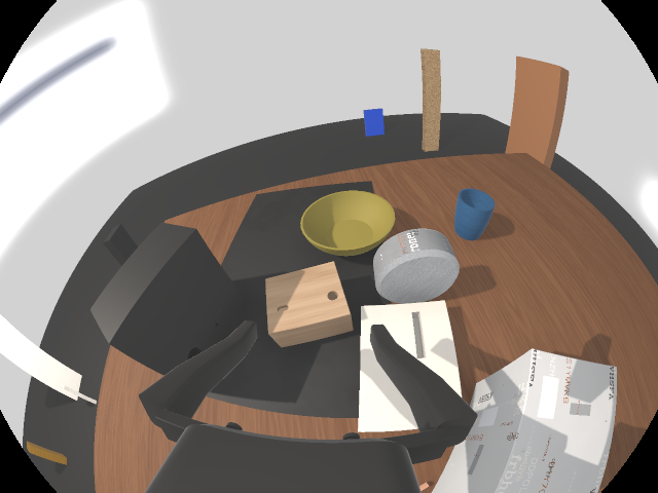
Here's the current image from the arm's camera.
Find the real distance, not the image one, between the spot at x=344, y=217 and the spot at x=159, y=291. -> 0.271 metres.
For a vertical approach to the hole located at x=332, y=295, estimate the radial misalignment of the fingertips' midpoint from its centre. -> 0.059 metres.
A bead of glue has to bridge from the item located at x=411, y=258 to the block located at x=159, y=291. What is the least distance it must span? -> 0.160 metres.
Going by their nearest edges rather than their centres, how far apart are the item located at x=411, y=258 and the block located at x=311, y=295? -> 0.031 metres.
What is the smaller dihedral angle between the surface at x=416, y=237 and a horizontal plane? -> 5°.
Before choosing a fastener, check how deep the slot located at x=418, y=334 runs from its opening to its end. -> 0.014 metres.
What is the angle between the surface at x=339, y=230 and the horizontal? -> 0°.
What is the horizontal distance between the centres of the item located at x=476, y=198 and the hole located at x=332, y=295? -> 0.229 metres.
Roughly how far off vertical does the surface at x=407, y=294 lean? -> 0°.
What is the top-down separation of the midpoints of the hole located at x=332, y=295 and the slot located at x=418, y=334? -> 0.089 metres.
